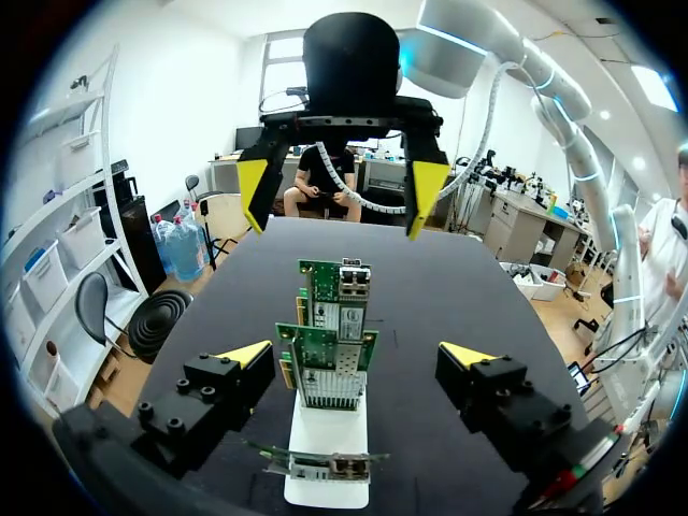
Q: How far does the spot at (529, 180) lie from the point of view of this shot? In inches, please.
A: 82.3 inches
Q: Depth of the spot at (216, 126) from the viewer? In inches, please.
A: 81.3 inches
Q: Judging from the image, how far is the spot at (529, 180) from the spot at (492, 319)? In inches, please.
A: 112.7 inches
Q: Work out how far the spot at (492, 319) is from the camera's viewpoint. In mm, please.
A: 357 millimetres
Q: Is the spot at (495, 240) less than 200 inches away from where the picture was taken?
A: yes
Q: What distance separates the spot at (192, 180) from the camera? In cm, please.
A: 177.0 centimetres
